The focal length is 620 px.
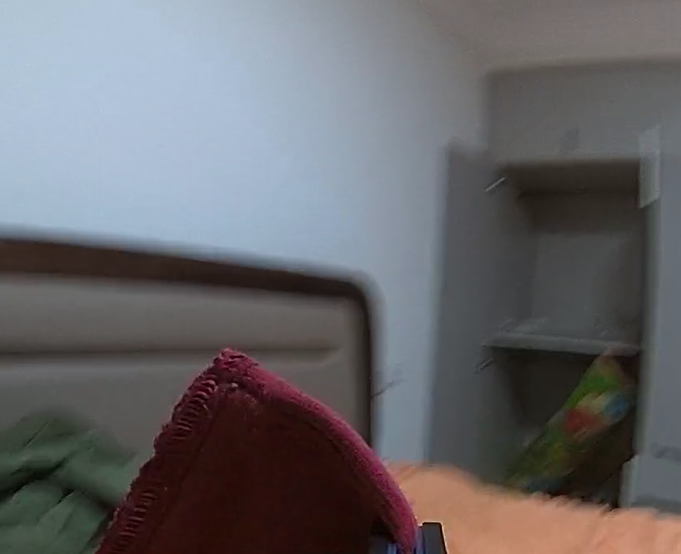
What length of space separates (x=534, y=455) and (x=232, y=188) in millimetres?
2123

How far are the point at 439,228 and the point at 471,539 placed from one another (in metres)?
1.711

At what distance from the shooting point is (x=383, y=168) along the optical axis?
2.371m

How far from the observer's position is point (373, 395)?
1915mm

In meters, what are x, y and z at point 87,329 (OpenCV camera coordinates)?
(-0.551, 0.095, 1.253)

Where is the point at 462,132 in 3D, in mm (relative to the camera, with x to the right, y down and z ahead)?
(562, -702, 2842)

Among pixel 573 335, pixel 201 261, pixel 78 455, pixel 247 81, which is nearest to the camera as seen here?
pixel 78 455

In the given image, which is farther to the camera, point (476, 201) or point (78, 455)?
point (476, 201)

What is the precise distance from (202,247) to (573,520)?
1.228 metres

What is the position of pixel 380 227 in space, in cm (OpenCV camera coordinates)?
(15.1, -19.2, 235.6)

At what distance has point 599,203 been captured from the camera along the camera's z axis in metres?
3.255

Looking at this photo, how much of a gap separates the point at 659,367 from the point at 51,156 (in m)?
2.417

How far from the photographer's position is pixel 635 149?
2586 millimetres

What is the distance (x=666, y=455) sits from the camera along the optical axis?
230.2 centimetres

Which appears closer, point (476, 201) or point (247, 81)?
point (247, 81)

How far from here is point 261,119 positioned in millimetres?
1899

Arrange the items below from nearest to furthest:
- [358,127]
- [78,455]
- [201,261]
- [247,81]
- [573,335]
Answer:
[78,455]
[201,261]
[247,81]
[358,127]
[573,335]

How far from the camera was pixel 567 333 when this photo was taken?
118.07 inches

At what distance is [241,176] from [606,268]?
2255 mm

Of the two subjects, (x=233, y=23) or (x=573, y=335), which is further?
(x=573, y=335)

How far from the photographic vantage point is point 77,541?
722mm

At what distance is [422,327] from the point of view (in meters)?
2.586

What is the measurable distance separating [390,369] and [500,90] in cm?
166.3
